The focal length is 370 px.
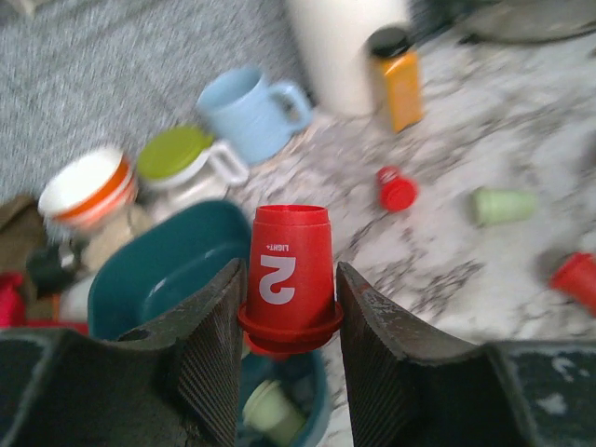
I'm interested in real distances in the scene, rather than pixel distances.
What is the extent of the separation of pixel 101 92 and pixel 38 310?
26.9cm

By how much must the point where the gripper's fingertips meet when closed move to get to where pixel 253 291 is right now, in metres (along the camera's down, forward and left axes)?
(0.004, -0.028, 0.008)

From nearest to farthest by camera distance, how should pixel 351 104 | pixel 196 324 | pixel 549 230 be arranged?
pixel 196 324 → pixel 549 230 → pixel 351 104

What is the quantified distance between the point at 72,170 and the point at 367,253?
15.89 inches

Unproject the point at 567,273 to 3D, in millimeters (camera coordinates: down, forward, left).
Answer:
(33, 247, -185)

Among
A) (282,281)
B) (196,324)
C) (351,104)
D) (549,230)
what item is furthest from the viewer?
(351,104)

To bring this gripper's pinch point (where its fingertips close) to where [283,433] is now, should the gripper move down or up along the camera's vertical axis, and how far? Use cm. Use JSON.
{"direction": "down", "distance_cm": 12.4}

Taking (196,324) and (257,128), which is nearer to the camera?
(196,324)

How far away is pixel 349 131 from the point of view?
45.4cm

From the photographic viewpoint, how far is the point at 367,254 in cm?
34.1

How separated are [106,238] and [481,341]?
393mm

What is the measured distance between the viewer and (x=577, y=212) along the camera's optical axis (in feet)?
0.988

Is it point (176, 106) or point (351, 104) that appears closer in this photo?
point (351, 104)

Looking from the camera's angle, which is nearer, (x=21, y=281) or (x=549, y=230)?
(x=549, y=230)

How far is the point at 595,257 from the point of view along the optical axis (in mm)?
275

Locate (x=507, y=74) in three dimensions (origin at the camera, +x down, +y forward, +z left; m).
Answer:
(-0.180, 0.430, -0.250)

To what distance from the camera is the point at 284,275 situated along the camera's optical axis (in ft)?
0.384

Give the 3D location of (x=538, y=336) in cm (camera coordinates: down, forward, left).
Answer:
(7.9, 25.6, -17.1)

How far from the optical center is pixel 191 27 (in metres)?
0.456

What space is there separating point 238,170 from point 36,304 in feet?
0.829

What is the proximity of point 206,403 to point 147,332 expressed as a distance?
21mm

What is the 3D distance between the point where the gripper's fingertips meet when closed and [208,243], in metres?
0.253

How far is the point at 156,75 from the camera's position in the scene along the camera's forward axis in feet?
1.549

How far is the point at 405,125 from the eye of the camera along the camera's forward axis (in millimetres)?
421

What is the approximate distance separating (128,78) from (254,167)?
19.5cm

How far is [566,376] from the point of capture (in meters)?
0.032

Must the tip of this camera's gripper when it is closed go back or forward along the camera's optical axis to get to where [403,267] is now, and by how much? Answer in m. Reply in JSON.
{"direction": "forward", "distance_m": 0.171}
